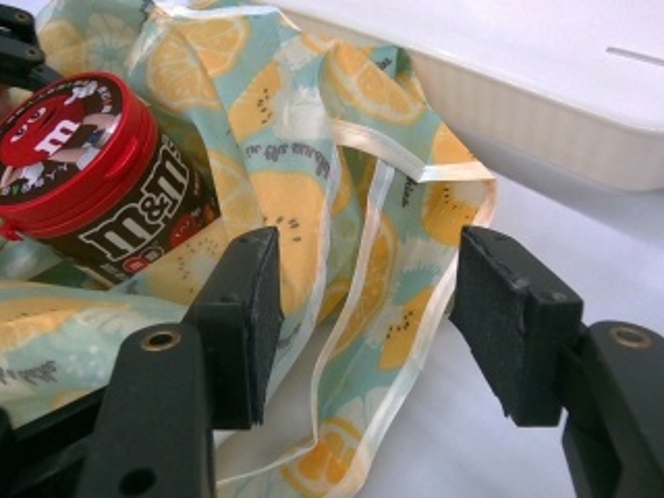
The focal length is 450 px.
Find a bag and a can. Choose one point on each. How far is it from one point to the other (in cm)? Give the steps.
Bag: at (293, 111), depth ~ 13.7 cm
Can: at (86, 181), depth ~ 14.2 cm
Difference in the image plane ~ 7.0 cm
Depth difference = 14.2 - 13.7 = 0.5 cm
Distance = sqrt(difference in the image plane**2 + depth difference**2) = sqrt(7.0**2 + 0.5**2) = 7.0 cm
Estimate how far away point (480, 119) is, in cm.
18.8
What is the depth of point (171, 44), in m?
0.177
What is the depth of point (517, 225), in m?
0.174
